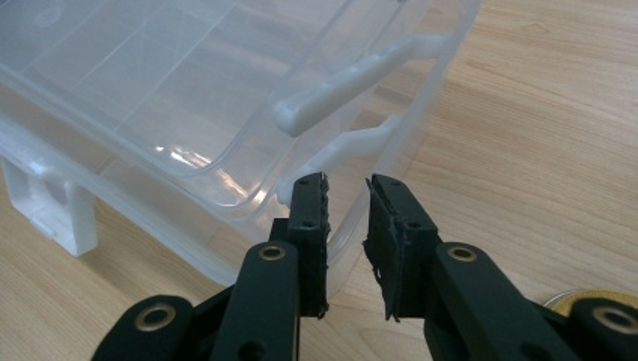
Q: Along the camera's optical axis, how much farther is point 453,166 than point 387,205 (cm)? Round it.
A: 13 cm
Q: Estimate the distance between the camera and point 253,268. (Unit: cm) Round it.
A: 7 cm
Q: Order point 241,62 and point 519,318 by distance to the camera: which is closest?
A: point 519,318
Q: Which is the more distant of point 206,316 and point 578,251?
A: point 578,251
